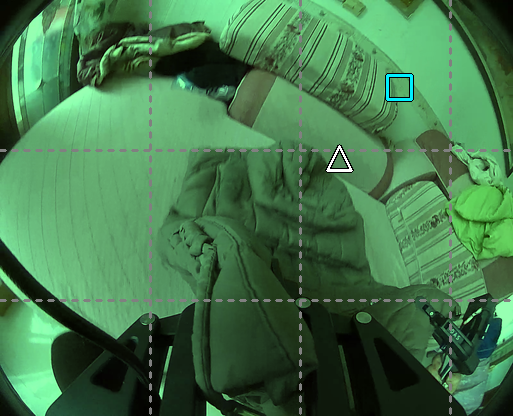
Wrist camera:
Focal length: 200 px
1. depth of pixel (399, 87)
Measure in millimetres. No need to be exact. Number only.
629
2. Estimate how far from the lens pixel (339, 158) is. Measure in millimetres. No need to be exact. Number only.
740
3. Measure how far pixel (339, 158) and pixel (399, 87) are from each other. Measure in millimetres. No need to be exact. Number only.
568
